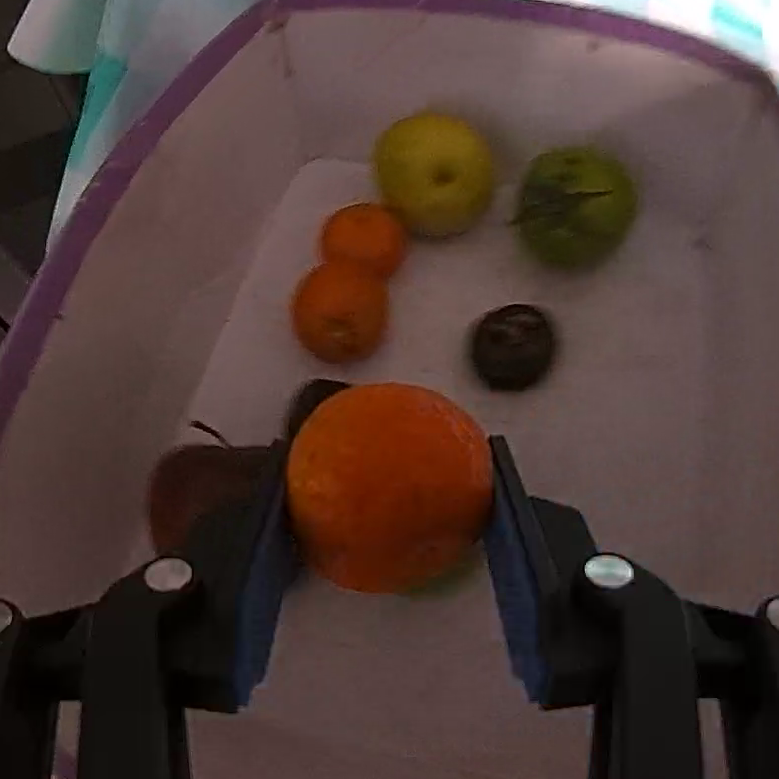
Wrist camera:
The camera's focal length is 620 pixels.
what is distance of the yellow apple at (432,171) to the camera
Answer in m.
I'd say 0.285 m.
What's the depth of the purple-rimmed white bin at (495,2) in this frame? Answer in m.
It's 0.259 m away.
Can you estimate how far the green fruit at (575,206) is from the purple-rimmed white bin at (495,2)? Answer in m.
It comes to 0.103 m.
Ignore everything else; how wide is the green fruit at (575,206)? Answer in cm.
Around 5.5 cm across.
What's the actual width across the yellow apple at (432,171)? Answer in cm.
Best guess: 6.3 cm.
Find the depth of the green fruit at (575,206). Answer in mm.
Roughly 266 mm.
